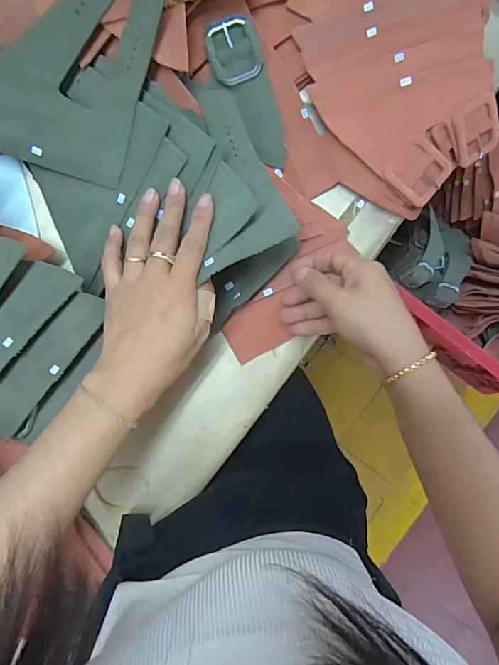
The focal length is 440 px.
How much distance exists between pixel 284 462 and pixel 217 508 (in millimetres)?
75

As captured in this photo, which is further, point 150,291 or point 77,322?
point 77,322

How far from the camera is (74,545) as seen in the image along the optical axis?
40.0 centimetres

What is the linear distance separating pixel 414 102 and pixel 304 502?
1.211ft

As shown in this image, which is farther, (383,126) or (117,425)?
(383,126)

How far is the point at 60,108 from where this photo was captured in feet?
1.198

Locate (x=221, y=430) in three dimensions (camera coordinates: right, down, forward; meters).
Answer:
(-0.027, 0.093, 0.415)

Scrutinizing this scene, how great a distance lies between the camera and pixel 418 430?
32.0 cm

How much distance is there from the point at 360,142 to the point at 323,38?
0.305ft

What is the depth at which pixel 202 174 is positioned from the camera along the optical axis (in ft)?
1.142

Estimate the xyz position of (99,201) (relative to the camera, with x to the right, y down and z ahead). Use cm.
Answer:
(-12.9, -11.2, 37.4)

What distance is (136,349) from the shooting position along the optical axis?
313 mm

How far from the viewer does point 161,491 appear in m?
0.420

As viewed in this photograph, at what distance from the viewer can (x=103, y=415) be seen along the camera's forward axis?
302mm

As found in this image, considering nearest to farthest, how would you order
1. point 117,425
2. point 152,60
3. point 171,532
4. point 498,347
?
point 117,425 < point 152,60 < point 171,532 < point 498,347

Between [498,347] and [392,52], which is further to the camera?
[498,347]

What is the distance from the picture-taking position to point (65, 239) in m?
0.386

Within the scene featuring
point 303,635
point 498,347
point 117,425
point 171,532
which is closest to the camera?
point 303,635

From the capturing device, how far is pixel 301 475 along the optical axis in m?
0.417

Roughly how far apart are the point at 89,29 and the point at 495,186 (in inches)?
21.99

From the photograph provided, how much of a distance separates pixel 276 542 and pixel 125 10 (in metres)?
0.440

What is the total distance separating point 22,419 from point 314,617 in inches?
11.75

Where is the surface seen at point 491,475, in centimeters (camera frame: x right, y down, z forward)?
(16.8, 9.9, 30.2)
